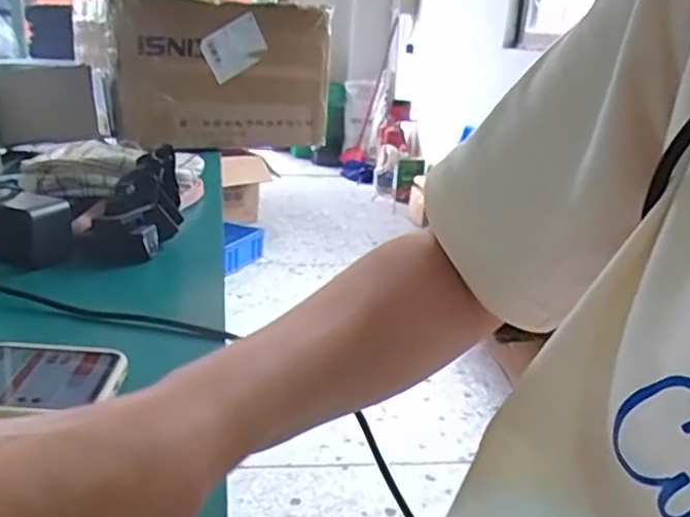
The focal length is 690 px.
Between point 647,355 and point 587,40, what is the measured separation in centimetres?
13.6

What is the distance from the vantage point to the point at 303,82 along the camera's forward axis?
117.8 cm

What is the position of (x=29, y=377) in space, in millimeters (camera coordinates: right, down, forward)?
(-185, 70, 395)

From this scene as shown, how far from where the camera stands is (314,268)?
288.9 centimetres

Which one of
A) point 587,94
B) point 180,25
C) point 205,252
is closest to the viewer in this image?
point 587,94

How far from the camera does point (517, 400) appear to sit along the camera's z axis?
0.283m

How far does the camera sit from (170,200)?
0.662 m

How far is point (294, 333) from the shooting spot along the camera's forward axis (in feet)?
0.905

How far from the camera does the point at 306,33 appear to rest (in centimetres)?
117.5

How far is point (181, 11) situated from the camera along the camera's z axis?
40.09 inches

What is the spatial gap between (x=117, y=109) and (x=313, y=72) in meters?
0.341

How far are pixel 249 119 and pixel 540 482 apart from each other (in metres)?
0.949

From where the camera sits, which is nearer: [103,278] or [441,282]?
[441,282]

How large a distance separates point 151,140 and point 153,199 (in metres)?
0.479

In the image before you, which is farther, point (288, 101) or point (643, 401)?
point (288, 101)

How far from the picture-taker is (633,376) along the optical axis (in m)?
0.234

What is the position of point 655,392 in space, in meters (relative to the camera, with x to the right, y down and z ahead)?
(0.098, 0.042, 0.224)

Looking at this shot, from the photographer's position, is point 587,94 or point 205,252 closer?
point 587,94

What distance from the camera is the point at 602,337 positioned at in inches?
9.99

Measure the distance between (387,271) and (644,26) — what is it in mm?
153

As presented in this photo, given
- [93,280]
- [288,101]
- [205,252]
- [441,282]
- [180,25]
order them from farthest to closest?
[288,101] > [180,25] > [205,252] > [93,280] > [441,282]

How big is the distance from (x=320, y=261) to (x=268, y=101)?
1836 millimetres

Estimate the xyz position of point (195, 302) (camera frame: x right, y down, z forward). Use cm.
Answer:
(-12.8, 3.8, 58.8)
